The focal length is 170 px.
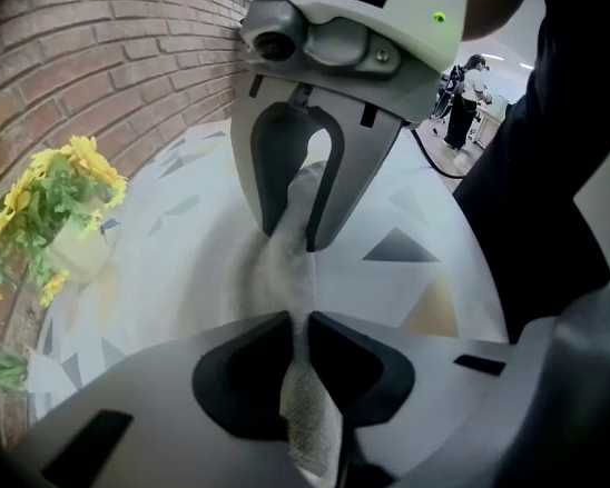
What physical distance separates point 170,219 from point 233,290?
0.467 ft

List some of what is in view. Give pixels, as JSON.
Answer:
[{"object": "pale grey towel", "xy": [275, 271]}]

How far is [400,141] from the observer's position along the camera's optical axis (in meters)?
0.29

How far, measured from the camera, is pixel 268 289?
0.421 ft

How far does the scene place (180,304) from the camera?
0.413 feet

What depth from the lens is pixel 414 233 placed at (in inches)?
6.40

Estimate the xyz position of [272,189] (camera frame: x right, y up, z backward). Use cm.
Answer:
(-2.4, 3.9, -11.5)

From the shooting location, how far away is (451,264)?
142 millimetres

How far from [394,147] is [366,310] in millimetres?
306

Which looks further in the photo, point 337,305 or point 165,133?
point 165,133

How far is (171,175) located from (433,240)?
1.350 ft

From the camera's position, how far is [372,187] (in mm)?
205

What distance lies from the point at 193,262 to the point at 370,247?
0.17m

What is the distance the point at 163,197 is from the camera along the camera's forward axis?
0.681 ft

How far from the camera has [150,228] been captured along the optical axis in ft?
0.57

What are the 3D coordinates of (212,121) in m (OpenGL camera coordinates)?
(-0.350, 0.460, -0.485)

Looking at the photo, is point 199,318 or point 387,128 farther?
point 199,318
